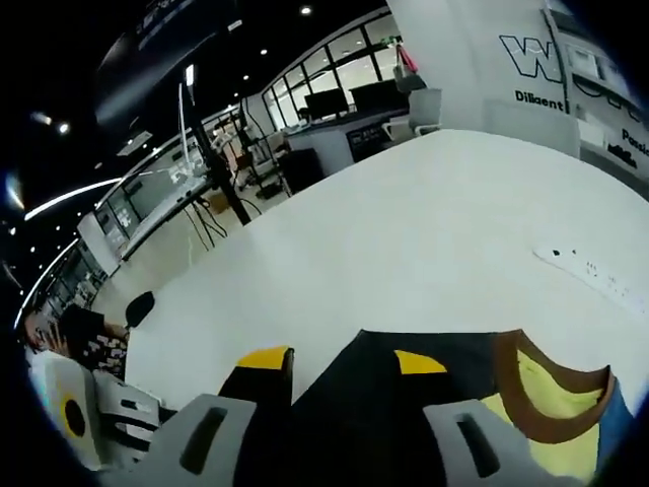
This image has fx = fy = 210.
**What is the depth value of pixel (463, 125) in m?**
1.68

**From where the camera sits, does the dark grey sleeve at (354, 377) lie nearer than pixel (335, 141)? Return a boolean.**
True

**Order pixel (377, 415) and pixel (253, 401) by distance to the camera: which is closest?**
pixel (253, 401)

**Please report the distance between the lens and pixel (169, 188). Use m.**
4.49

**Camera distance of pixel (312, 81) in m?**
3.54

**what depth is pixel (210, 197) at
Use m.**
3.40

